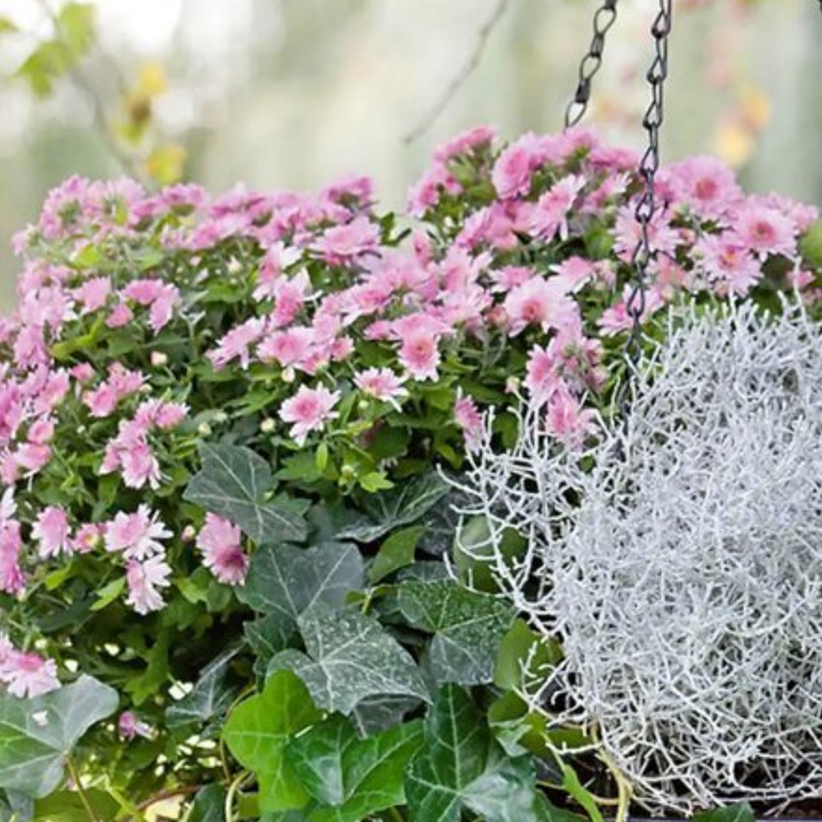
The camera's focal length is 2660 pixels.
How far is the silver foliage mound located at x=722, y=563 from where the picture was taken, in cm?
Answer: 89.4 cm
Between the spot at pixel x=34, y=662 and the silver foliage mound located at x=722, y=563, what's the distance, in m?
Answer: 0.273 m
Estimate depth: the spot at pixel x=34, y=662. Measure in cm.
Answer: 99.2 cm
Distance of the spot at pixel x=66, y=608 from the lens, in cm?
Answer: 100.6 cm
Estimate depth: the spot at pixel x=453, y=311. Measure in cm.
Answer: 98.9 cm
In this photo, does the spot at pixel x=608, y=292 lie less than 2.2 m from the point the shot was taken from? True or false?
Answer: true
